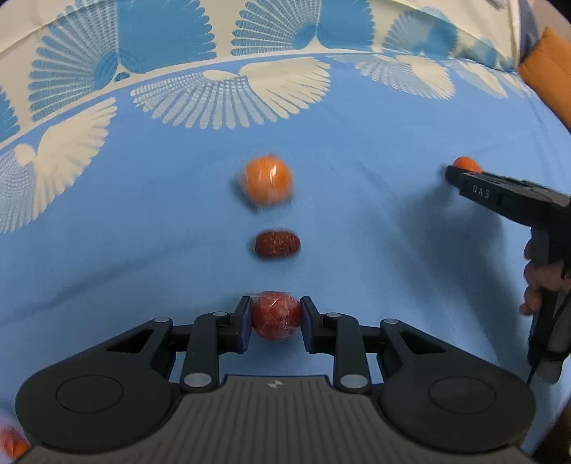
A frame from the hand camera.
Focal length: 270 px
Operator: Estimate the distance from the camera to the blue patterned cloth at pixel (143, 214).
Robot: 8.1 inches.
Operator: Depth check: which is nearer the camera, the spot at pixel (267, 184) or pixel (407, 150)?
Robot: The spot at pixel (267, 184).
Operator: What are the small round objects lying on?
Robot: A blue patterned cloth
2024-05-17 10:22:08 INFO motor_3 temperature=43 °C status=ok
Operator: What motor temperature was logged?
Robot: 43 °C
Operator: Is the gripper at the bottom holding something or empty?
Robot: Holding something
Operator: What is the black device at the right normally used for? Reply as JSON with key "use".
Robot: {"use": "gripping and picking up objects"}
